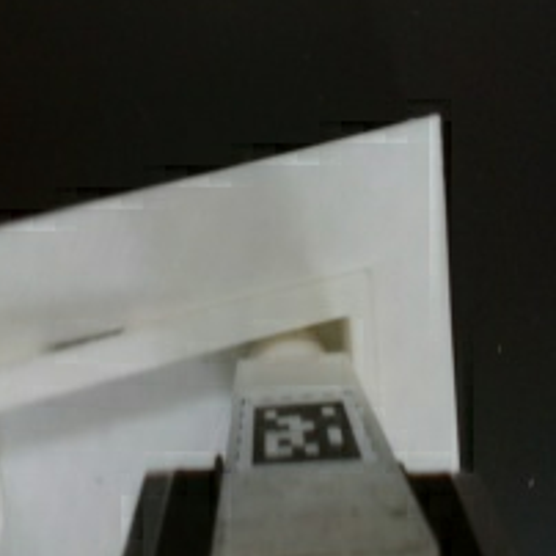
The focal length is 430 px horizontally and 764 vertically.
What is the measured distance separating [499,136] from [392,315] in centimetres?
5.6

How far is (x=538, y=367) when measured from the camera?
0.15 metres

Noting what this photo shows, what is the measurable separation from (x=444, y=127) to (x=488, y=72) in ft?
0.05

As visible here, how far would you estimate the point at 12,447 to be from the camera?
0.15 metres

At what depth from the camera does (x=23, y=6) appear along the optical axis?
5.68 inches

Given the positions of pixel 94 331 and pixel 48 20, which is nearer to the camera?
pixel 94 331

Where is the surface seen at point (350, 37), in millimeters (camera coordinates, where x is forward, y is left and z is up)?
(141, -24, 44)

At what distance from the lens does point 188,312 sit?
0.12 metres

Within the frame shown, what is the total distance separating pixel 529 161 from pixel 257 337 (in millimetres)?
95

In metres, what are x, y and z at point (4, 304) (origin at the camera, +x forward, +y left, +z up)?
(0.126, 0.079, -0.004)

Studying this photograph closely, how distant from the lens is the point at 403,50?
141 millimetres

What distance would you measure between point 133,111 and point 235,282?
0.179 feet

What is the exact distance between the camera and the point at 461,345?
149mm

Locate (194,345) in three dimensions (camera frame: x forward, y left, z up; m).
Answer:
(0.123, 0.024, -0.011)

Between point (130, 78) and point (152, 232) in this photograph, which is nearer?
point (152, 232)

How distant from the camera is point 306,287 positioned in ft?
0.40

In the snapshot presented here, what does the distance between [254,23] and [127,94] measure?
4.4 cm

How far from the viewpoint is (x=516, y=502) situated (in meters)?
0.15

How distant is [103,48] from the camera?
145 millimetres

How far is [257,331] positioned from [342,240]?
0.091ft

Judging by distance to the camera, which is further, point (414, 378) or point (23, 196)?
point (23, 196)
